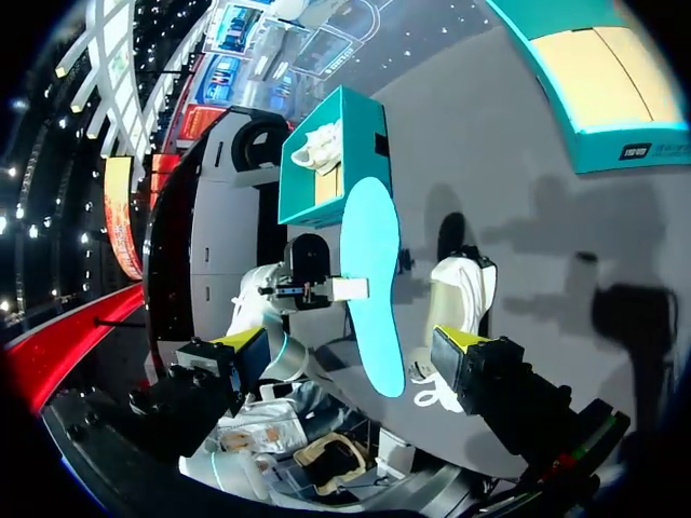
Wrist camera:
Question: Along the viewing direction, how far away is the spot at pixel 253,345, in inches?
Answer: Around 3.3 in.

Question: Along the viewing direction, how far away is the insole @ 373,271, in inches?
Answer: Around 9.8 in.

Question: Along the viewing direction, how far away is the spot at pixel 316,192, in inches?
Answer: Around 31.6 in.

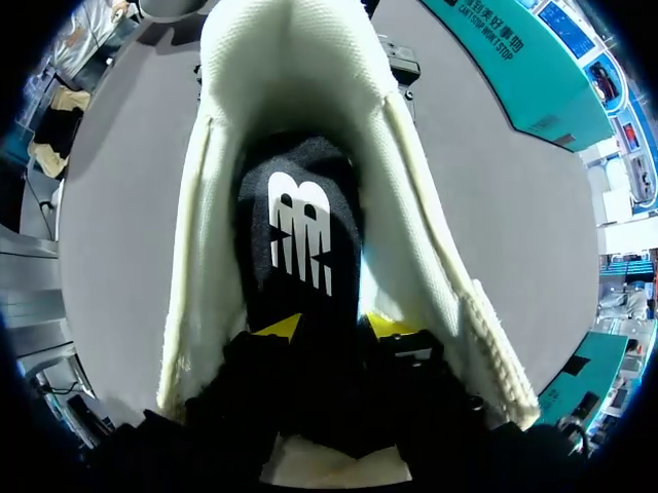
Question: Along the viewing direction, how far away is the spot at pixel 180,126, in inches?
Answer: Around 5.4 in.

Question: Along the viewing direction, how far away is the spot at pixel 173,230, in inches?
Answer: Around 5.1 in.

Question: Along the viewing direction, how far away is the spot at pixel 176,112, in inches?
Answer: Around 5.4 in.

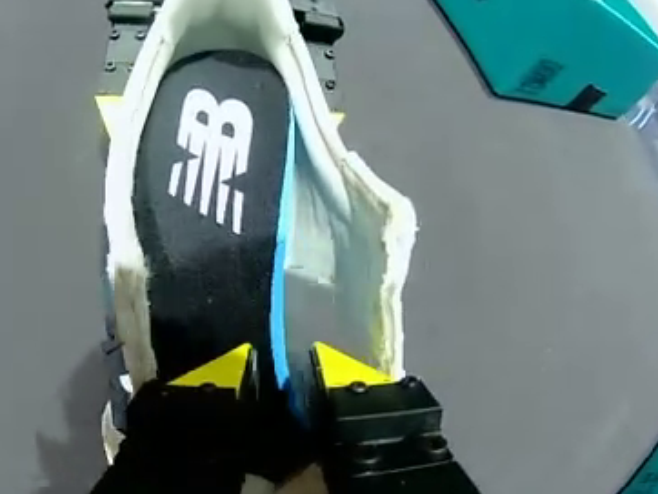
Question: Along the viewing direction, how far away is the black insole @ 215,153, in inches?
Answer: Around 4.8 in.

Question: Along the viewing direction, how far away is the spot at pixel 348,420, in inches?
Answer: Around 3.2 in.

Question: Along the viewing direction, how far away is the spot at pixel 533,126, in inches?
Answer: Around 12.7 in.

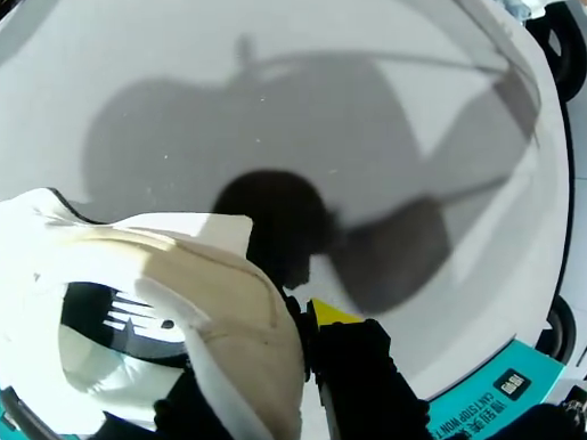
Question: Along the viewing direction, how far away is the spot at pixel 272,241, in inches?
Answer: Around 5.7 in.

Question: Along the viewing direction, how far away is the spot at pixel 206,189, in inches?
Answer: Around 5.2 in.

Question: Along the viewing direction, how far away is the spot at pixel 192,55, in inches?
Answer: Around 4.6 in.

